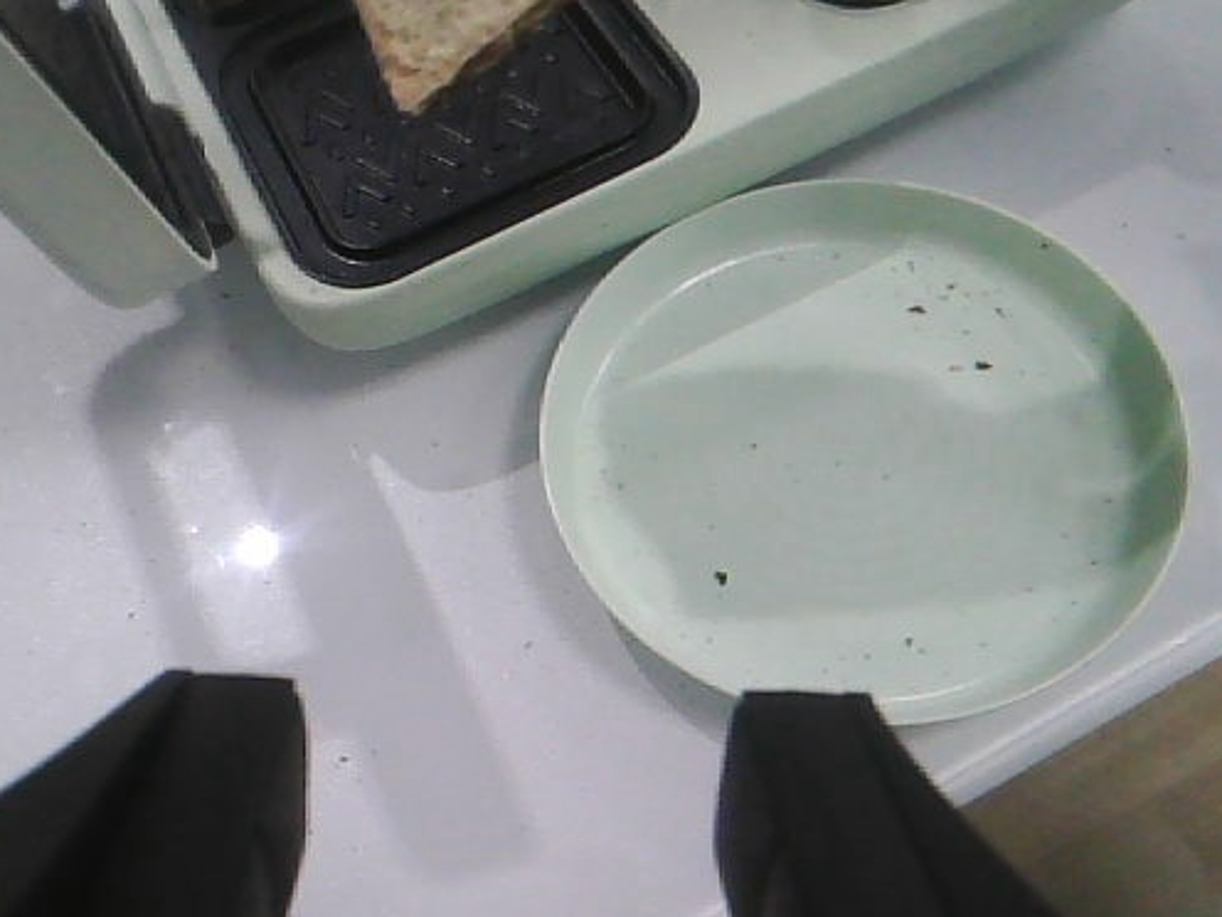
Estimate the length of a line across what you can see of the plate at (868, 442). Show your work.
Physical span ≈ 18.8 cm
Opposite edges: (545, 393), (1184, 501)
Span in the image = √((1184 - 545)² + (501 - 393)²) = 648 px
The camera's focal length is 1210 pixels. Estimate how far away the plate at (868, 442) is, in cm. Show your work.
Depth = focal length × physical span / span in the image = 1210 × 18.8 / 648 = 35.1 cm
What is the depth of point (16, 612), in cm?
39.7
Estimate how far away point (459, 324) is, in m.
0.428
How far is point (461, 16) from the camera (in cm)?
24.9
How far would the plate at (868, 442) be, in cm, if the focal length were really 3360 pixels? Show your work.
Depth = focal length × physical span / span in the image = 3360 × 18.8 / 648 = 97.5 cm
